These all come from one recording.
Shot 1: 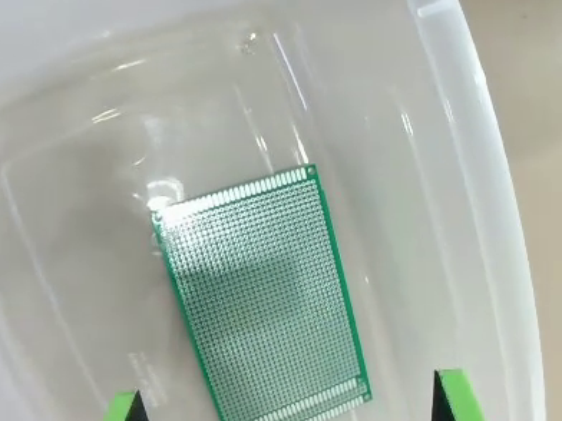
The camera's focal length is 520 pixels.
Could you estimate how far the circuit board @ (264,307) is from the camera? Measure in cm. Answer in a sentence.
The camera is 24.9 cm from the circuit board @ (264,307).

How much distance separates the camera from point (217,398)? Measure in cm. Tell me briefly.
About 24.6 cm from the camera.

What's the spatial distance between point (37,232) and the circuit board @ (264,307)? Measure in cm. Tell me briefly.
Roughly 11.3 cm.

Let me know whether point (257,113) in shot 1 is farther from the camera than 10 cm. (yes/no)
Yes.

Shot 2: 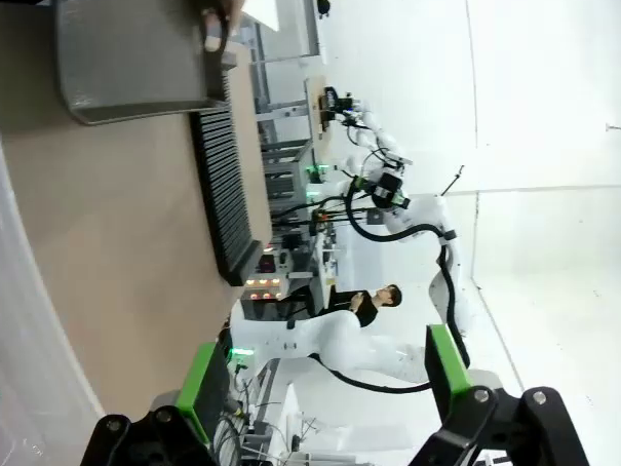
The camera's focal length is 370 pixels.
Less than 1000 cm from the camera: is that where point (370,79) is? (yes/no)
Yes.

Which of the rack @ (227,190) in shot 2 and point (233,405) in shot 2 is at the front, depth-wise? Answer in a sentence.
The rack @ (227,190) in shot 2 is nearer.

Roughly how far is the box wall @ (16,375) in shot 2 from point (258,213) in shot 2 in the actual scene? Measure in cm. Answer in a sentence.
The distance is about 81.5 cm.

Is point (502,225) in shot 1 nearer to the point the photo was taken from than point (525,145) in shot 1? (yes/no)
Yes.

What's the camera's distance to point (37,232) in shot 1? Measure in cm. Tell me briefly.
Maybe 21.3 cm.

